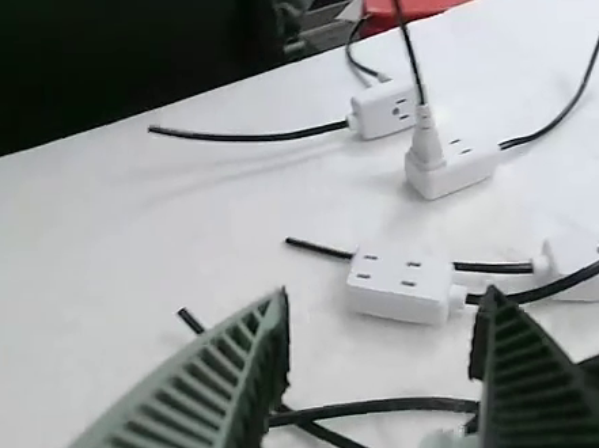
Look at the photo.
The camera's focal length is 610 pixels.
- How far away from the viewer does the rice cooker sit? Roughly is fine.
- The camera can't see the rice cooker from here.
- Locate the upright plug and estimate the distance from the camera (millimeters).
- 421,129, 335 millimeters
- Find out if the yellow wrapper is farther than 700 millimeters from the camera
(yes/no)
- No yellow wrapper in view, so I can't say.
